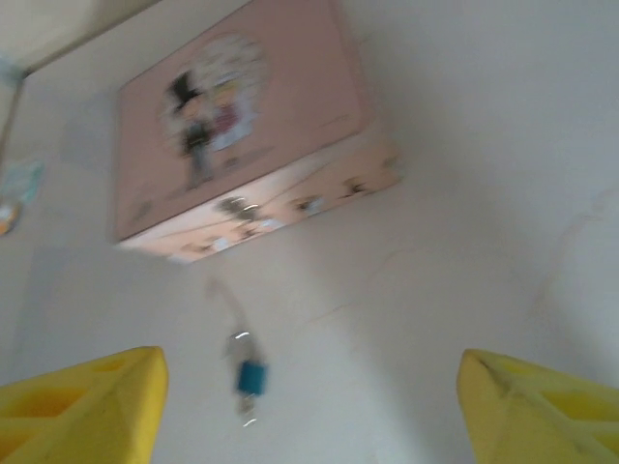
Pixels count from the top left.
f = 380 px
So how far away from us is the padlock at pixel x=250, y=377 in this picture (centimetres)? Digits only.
30.9
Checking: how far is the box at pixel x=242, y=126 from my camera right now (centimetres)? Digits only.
28.5
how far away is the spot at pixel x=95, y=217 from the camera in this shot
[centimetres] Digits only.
48.7
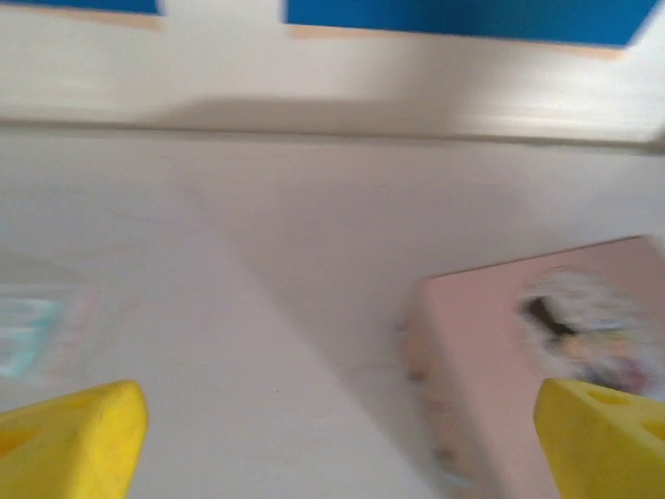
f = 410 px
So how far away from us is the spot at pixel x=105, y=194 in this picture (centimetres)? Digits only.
43.3
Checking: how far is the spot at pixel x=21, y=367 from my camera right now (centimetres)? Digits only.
32.5
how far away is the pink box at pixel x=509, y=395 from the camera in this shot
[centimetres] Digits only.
27.4
